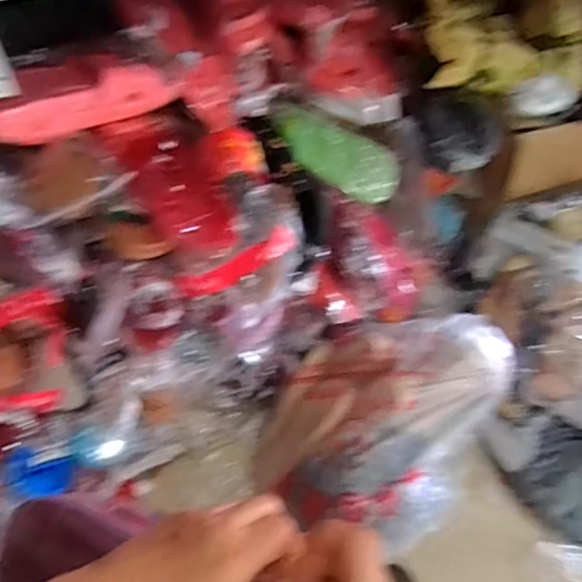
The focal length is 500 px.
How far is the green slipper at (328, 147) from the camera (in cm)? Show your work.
Opposite edges: (270, 115), (400, 180)
Physical size across the view ~ 27.1 cm
Size in pixels = sqrt((400 - 270)**2 + (180 - 115)**2) = 145 px
Depth = focal length * physical size / size in pixels = 500 * 27.1 / 145 = 93.4 cm
